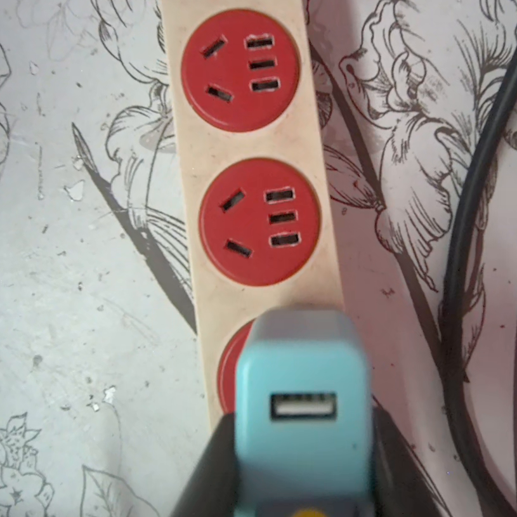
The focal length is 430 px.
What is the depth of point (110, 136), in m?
0.164
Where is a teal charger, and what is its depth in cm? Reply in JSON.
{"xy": [303, 399], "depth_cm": 8.1}
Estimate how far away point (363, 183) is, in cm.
16.1
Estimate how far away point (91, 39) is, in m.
0.167
